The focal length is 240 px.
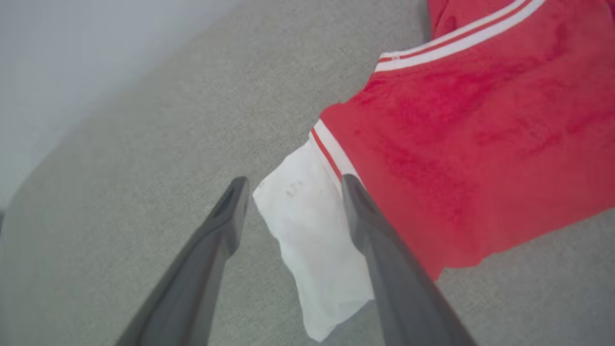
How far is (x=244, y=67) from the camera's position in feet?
0.812

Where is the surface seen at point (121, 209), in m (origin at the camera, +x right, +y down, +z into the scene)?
(-0.188, 0.045, 0.230)

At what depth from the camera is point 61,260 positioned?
23.3cm

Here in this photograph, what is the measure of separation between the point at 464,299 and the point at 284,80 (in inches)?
9.14

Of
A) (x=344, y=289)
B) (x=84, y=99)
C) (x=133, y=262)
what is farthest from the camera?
(x=84, y=99)

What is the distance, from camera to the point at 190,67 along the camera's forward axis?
0.270 m

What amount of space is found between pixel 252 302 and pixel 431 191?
0.511 ft

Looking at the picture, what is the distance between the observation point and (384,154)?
17.0 centimetres

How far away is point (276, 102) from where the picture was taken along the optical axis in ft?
0.737

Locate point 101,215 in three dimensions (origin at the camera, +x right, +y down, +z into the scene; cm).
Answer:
(-21.3, 5.2, 23.4)

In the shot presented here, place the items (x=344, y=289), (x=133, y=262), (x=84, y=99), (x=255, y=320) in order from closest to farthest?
1. (x=344, y=289)
2. (x=255, y=320)
3. (x=133, y=262)
4. (x=84, y=99)

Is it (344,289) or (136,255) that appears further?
(136,255)

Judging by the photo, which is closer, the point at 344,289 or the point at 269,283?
the point at 344,289

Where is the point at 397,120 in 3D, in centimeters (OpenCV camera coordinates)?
(6.7, -3.4, 17.7)

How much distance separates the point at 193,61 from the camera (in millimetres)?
273

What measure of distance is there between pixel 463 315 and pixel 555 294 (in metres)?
0.068

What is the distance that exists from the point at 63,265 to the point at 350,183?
1.051 feet

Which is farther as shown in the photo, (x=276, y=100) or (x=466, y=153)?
(x=276, y=100)

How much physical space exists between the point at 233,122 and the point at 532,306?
279 mm

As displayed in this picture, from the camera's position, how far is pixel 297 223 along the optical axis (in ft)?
0.557

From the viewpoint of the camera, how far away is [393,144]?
6.74 inches

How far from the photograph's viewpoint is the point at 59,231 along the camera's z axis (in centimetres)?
24.5

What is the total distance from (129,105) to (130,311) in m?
0.226
